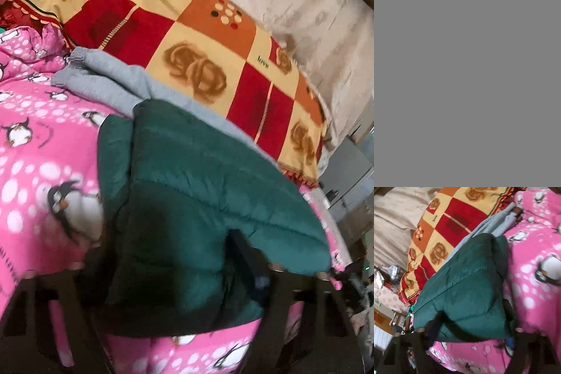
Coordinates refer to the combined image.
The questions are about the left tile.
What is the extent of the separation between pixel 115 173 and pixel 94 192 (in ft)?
0.096

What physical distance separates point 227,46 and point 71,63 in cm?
46.1

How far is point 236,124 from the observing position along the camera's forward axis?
1.692ft

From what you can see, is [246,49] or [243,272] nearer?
[243,272]

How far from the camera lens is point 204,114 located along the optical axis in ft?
1.402

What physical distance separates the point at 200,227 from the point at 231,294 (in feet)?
0.155

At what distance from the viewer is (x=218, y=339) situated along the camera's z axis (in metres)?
0.121

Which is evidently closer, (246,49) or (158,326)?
(158,326)

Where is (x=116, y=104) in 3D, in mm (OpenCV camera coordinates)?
(-119, -142, 264)

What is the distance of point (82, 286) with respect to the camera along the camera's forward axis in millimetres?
58

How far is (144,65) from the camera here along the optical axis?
1.232ft

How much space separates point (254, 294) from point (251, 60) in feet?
2.179

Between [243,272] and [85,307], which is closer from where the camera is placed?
[85,307]

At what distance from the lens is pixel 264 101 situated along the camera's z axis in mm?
534

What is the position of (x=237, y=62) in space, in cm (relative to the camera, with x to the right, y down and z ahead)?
(17.0, -40.2, 45.9)

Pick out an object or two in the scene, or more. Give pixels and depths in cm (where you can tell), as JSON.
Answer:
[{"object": "pink penguin quilt", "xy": [4, 173]}, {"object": "half-folded green puffer jacket", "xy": [192, 187], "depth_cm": 12.5}]

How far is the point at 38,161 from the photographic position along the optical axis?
0.111m

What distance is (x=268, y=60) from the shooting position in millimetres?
487
